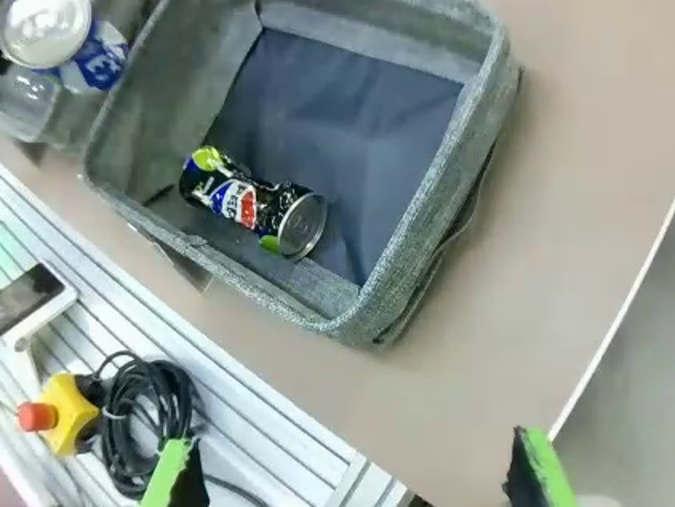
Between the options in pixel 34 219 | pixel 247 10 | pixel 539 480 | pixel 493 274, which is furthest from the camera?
pixel 34 219

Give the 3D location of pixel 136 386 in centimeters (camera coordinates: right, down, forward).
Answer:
(-23.7, 15.5, 64.0)

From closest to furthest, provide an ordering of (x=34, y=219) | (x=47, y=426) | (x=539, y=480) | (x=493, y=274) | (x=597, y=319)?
(x=539, y=480), (x=597, y=319), (x=493, y=274), (x=47, y=426), (x=34, y=219)

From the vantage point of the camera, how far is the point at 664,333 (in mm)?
1056

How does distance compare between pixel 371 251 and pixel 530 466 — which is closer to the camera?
pixel 530 466

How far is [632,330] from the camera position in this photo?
108.9 cm

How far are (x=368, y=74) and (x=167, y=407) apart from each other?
40.6cm

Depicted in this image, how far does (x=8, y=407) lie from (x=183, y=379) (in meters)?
0.386

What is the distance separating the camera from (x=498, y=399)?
0.347 metres

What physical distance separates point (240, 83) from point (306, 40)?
0.070 metres

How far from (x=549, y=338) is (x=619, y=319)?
0.047 meters

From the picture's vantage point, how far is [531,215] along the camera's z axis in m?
0.361

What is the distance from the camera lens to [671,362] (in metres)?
1.039

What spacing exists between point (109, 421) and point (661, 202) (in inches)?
24.48

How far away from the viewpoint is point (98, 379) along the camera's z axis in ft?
2.202

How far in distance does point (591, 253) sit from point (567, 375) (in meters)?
0.078

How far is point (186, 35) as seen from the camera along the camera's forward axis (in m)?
0.469

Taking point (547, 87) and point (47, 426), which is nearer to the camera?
point (547, 87)

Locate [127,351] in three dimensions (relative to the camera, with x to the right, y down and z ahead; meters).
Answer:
(-0.261, 0.119, 0.675)

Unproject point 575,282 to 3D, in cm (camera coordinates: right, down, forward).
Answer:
(14.9, 1.7, 34.0)

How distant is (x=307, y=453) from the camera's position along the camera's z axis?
544 millimetres

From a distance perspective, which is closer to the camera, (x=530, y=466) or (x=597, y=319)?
(x=530, y=466)

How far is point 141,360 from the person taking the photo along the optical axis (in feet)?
2.064
